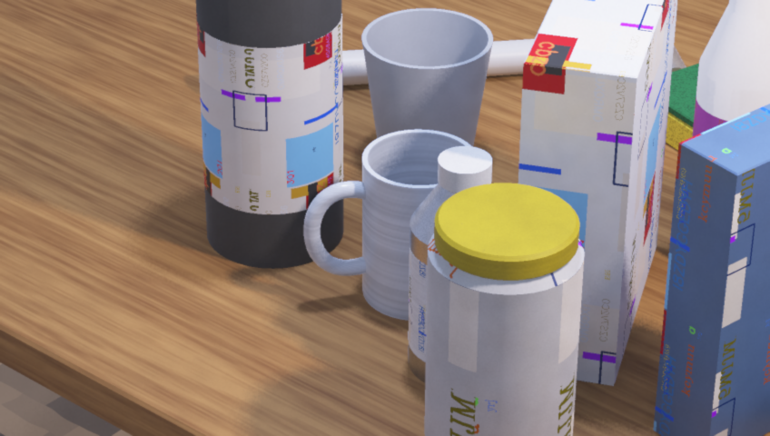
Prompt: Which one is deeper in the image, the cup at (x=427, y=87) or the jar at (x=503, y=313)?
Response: The cup

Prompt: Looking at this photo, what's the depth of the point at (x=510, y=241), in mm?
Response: Approximately 1093mm

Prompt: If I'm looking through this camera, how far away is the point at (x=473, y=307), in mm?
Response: Approximately 1097mm

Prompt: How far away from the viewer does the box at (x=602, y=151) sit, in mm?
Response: Approximately 1155mm

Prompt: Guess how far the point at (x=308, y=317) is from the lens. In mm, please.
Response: Approximately 1292mm

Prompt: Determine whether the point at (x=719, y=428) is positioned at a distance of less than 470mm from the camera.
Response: No

